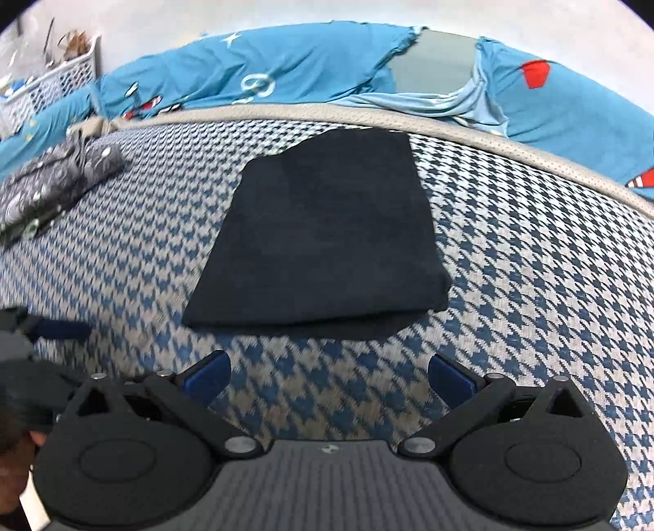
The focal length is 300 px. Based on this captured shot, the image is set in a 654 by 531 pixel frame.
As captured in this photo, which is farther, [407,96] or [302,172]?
[407,96]

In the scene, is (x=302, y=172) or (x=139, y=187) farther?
(x=139, y=187)

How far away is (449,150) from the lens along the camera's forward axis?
0.365 m

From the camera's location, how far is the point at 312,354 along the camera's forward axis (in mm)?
202

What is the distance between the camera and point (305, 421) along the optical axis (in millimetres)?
171

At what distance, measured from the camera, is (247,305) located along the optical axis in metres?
0.196

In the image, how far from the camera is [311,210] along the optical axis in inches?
9.92

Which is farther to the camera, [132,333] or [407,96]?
[407,96]

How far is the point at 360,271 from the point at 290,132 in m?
0.322

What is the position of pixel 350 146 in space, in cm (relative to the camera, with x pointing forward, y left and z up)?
(27.4, -2.1, 13.4)

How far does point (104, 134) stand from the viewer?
1.992 ft

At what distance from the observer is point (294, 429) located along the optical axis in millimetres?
168

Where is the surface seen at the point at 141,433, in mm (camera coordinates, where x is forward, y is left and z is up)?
(52, 41, -33)

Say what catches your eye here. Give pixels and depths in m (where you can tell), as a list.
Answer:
- white basket (53, 85)
- black garment (327, 228): 0.238 m

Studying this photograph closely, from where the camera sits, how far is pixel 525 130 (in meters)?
0.356

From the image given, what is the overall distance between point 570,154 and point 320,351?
0.482m

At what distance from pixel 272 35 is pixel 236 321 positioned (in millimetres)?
533

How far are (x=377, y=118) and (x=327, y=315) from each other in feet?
1.201
